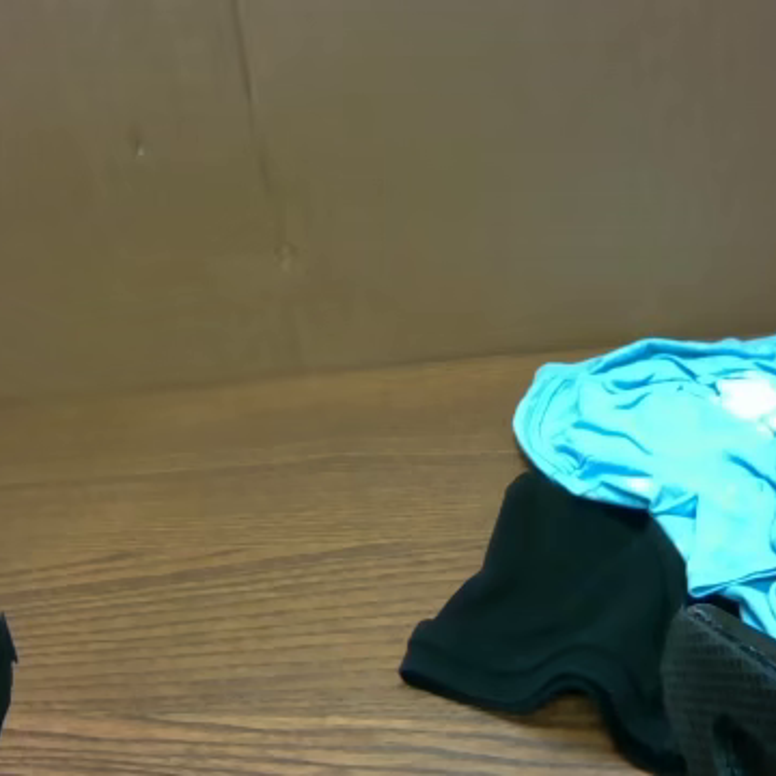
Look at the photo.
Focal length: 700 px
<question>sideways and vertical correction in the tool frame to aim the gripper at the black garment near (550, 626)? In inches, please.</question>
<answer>right: 4.0 inches, down: 6.7 inches</answer>
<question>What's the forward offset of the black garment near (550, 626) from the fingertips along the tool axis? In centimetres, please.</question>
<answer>18.3 centimetres</answer>
